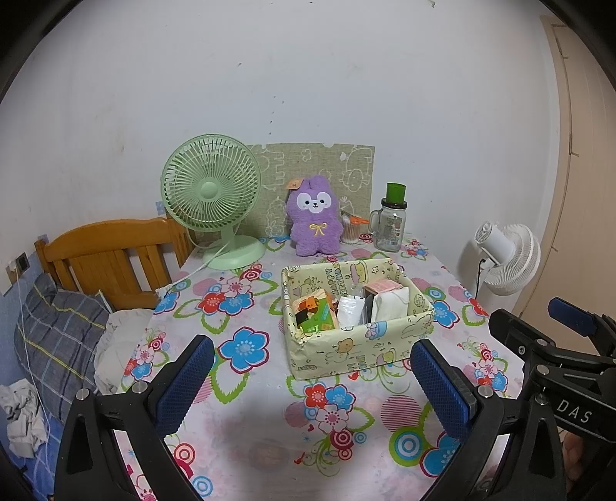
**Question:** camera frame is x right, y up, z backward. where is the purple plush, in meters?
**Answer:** (0.014, 0.134, -0.592)

